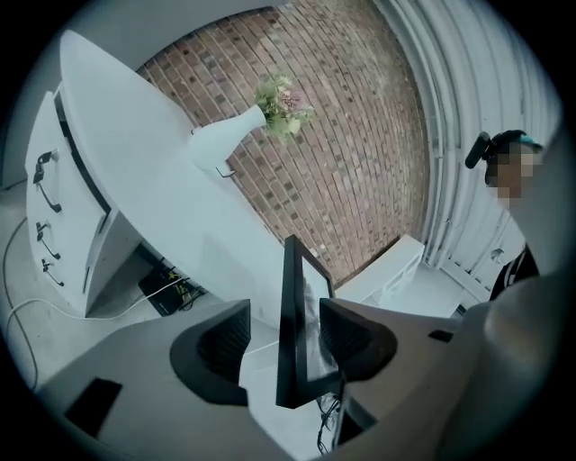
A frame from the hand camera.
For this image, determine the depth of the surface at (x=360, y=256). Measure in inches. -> 49.4 in
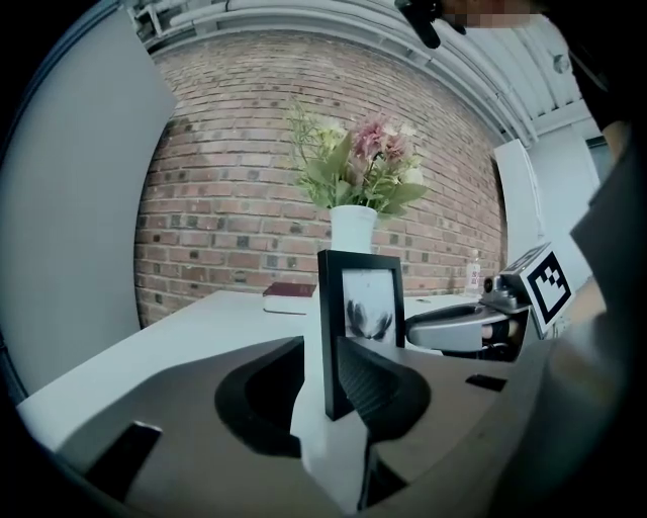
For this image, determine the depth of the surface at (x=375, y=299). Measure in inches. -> 5.9 in
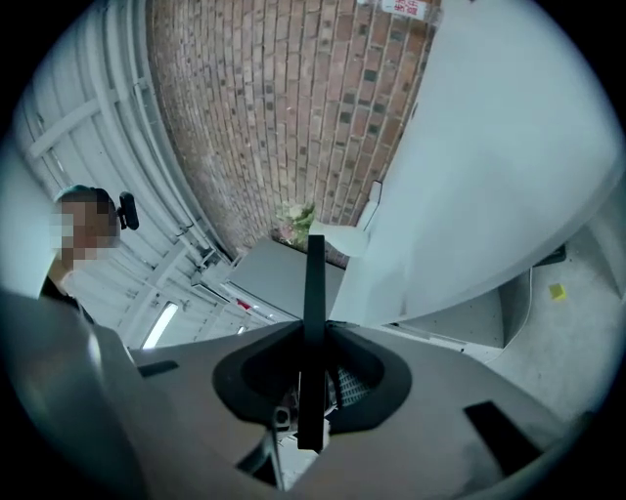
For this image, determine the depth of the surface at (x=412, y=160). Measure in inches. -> 10.8 in
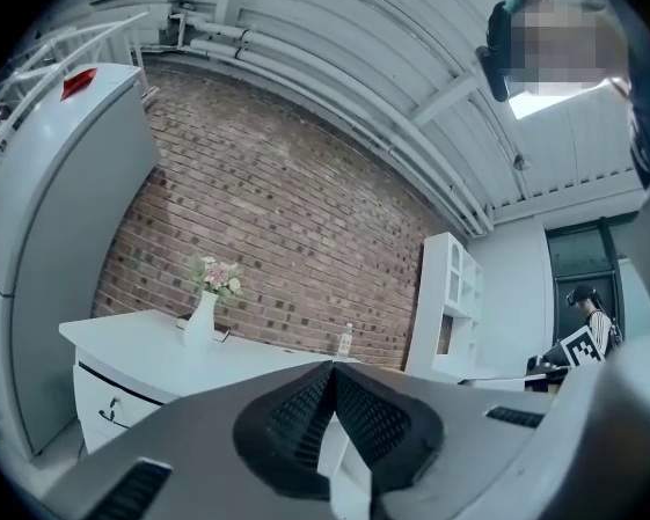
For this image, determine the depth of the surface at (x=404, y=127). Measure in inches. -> 46.7 in
